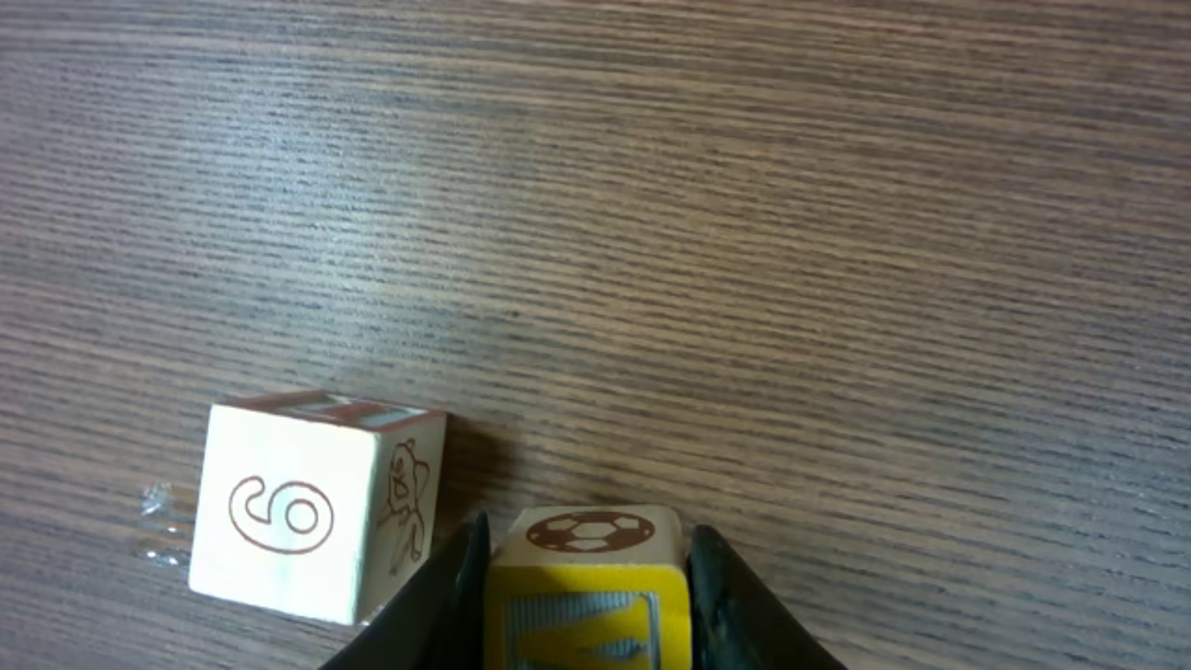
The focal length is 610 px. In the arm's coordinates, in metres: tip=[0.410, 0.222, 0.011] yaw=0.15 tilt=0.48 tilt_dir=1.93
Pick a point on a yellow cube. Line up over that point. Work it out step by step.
Yellow cube: at (588, 592)
Spot straight below the gripper: (588, 554)
Gap right in the picture: about 0.002 m
Gap up in the picture: about 0.001 m
Picture right, in the arm's axes = (cos(yaw), sin(yaw)) = (cos(0.15), sin(0.15)) = (0.989, 0.149)
Picture up, in the arm's axes = (-sin(yaw), cos(yaw)) = (-0.149, 0.989)
Move = gap right * picture right + gap up * picture up = 0.002 * (0.989, 0.149) + 0.001 * (-0.149, 0.989) = (0.002, 0.001) m
Target = tip + move = (0.410, 0.222) + (0.002, 0.001) = (0.412, 0.223) m
Length of the move = sqrt(0.002^2 + 0.001^2) = 0.002 m
Already lined up (within 0.02 m)? 0.002 < 0.02, so yes
